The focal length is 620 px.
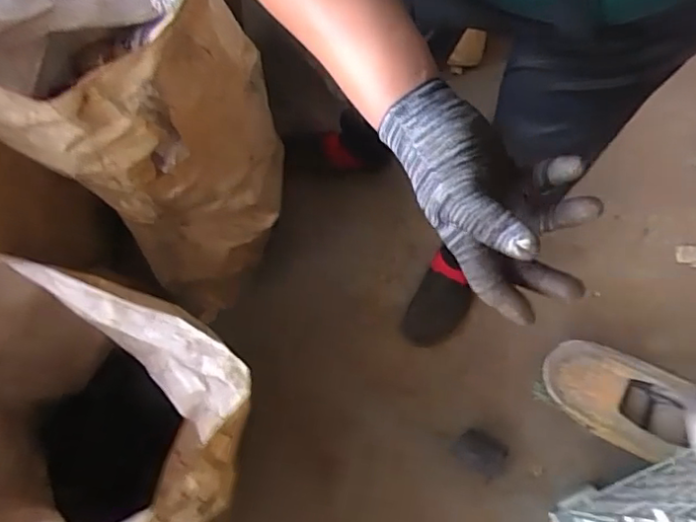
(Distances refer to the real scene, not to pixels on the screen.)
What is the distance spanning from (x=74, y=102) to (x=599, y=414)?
938 mm

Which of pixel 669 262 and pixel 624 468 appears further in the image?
pixel 669 262

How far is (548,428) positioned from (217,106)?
84.3cm

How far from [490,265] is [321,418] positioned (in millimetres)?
777

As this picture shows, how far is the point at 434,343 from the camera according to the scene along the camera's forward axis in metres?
1.207

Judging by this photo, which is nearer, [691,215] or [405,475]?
[405,475]

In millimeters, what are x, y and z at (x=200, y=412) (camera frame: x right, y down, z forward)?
(-183, 192, 787)

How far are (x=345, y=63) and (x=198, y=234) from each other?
0.704 m

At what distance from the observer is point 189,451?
2.930ft

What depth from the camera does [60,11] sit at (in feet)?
3.191

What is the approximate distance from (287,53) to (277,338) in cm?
60.5

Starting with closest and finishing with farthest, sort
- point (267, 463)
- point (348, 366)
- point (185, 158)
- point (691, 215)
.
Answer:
point (185, 158) → point (267, 463) → point (348, 366) → point (691, 215)

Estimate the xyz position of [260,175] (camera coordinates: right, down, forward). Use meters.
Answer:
(-0.142, -0.140, 1.034)

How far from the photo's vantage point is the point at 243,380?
0.658 meters

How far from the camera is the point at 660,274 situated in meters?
1.258

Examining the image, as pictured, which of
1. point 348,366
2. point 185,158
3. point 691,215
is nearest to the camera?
point 185,158

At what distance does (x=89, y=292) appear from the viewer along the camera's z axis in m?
0.639

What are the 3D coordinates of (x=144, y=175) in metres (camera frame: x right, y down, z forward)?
(-0.275, -0.116, 0.869)

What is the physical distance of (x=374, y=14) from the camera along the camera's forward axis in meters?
0.434

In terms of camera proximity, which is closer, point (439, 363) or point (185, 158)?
point (185, 158)

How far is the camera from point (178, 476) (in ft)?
2.889

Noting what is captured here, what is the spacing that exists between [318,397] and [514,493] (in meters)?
0.415

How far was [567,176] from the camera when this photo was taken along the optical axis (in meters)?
0.434
